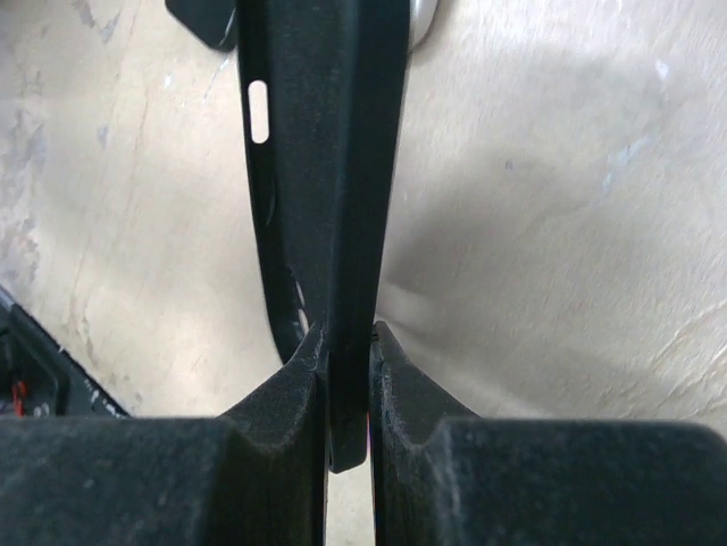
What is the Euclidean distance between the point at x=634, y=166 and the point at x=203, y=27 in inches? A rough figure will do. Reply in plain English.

Somewhere around 9 inches.

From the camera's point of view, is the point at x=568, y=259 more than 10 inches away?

no

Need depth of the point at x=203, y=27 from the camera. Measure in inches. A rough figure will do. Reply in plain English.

Roughly 10 inches from the viewpoint.

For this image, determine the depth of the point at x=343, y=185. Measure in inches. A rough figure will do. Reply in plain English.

The depth is 4 inches.

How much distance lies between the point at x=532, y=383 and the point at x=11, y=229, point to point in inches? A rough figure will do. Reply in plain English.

It's about 19 inches.

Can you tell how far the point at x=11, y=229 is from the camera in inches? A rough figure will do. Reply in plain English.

I'd estimate 18 inches.

